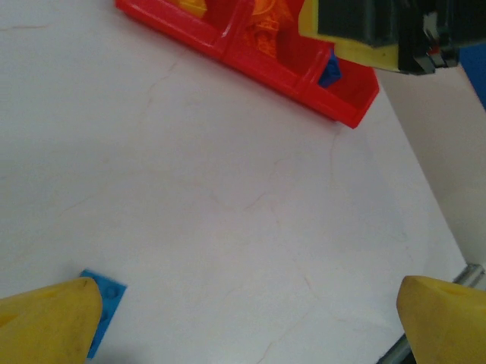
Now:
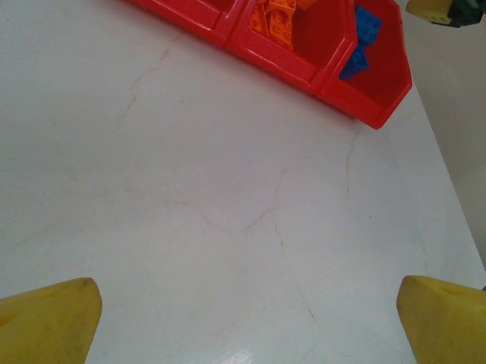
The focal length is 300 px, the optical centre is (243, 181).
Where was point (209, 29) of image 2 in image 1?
[209, 45]
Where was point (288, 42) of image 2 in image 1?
[273, 56]
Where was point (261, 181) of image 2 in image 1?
[257, 169]
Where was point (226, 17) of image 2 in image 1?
[222, 35]
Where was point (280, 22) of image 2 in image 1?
[266, 40]
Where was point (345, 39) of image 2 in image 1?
[320, 52]
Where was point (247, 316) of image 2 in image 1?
[252, 280]
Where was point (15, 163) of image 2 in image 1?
[62, 147]
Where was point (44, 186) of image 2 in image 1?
[84, 166]
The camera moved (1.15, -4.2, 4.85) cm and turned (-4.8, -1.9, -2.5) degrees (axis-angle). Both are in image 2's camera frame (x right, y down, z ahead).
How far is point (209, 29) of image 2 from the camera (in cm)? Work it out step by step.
In image 1: (209, 45)
Lens distortion: small
With the camera's turn undone = (209, 45) rotated by (4.8, 1.9, 2.5) degrees = (225, 13)
Parallax in x = 225 - 209 = 16 px
Pixels from centre = 225 - 243 = -18 px
Depth = (focal length * move right - pixels from centre * move ahead) / parallax = (300 * 1.15 - (-18) * 4.85) / 16 = (345 - (-87.3)) / 16 = 432.3 / 16 = 27.0 cm
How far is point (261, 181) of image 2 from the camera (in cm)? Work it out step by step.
In image 1: (257, 169)
Lens distortion: small
With the camera's turn undone = (257, 169) rotated by (4.8, 1.9, 2.5) degrees = (268, 144)
Parallax in y = 144 - 181 = -37 px
Pixels from centre = 144 - 181 = -37 px
Depth = (focal length * move down - pixels from centre * move ahead) / parallax = (300 * (-4.2) - (-37) * 4.85) / (-37) = (-1260 - (-179.45)) / (-37) = -1080.55 / (-37) = 29.2 cm
